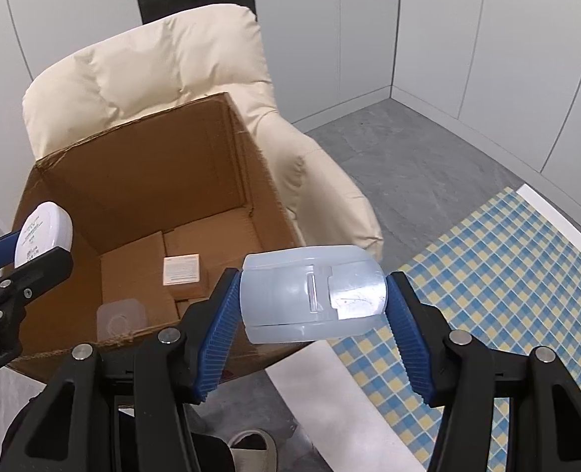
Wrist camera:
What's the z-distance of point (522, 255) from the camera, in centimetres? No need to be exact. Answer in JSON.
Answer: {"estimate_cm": 36}
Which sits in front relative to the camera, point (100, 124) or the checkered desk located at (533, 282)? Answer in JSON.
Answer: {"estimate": "checkered desk located at (533, 282)"}
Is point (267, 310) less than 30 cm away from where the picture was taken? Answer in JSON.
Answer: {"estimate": true}
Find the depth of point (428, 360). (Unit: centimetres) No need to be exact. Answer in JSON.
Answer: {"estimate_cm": 7}
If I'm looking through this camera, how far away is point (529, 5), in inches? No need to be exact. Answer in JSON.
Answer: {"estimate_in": 23}
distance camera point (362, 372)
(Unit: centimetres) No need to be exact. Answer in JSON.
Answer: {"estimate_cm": 31}
